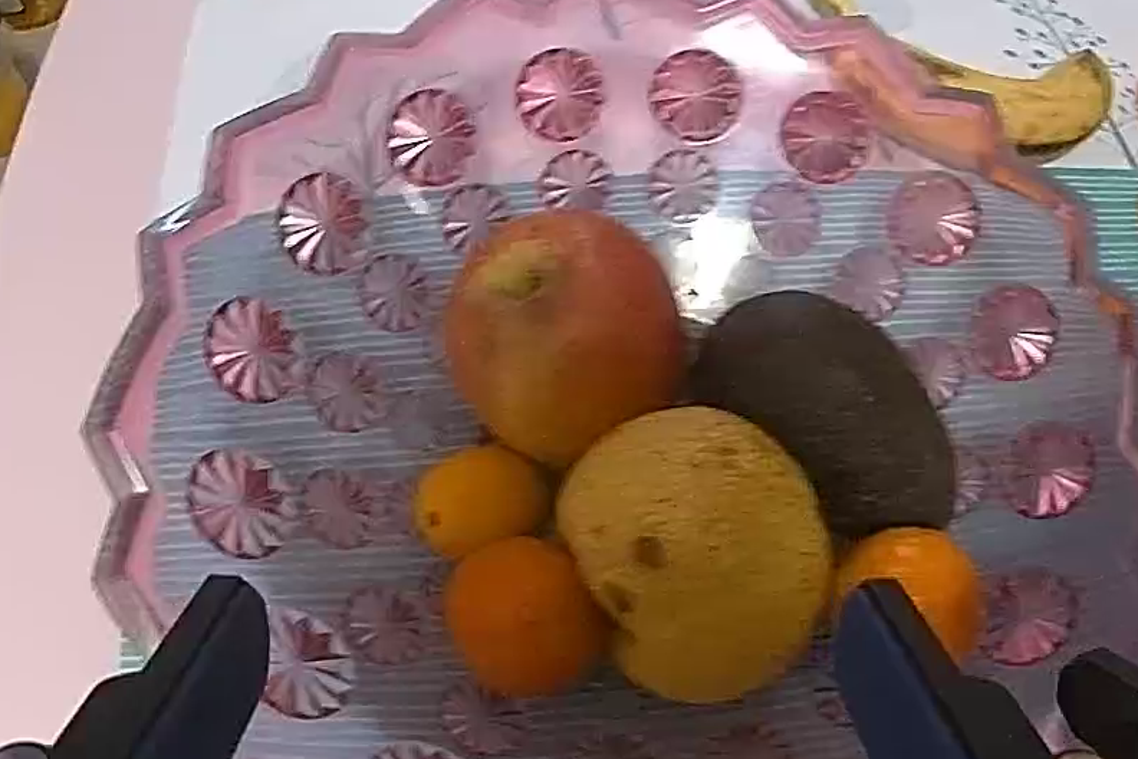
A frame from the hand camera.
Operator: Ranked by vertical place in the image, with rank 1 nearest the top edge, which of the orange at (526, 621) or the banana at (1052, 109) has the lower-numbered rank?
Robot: The banana
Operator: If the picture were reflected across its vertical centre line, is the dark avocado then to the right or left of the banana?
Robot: Right
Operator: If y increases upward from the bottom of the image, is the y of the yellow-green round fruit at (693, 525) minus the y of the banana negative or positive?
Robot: Negative
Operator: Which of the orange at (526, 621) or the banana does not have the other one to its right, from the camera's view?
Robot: The banana
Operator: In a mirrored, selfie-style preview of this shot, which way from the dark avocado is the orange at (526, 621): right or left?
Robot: Right
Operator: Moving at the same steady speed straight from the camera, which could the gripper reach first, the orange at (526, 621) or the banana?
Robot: The orange
